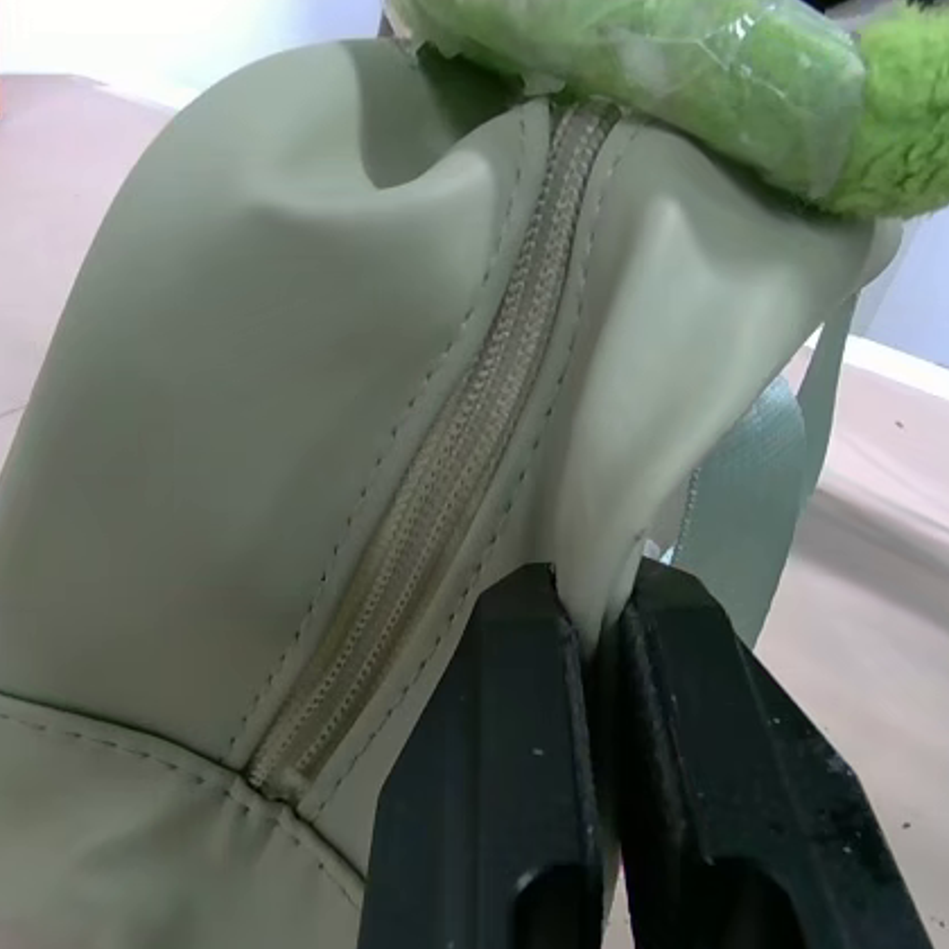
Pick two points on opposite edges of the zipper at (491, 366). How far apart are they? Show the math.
Physical span ≈ 9.0 cm
Edges: (286, 800), (612, 112)
Span in the image = √((612 − 286)² + (800 − 112)²) = 761 px
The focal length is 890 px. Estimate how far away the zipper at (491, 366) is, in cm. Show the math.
Distance = focal length × physical span / span in the image = 890 × 9.0 / 761 = 10.5 cm
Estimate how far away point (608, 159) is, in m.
0.099
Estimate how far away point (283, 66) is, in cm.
11.4
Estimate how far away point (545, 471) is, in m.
0.099
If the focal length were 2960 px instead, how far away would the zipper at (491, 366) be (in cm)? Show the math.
Distance = focal length × physical span / span in the image = 2960 × 9.0 / 761 = 35.0 cm
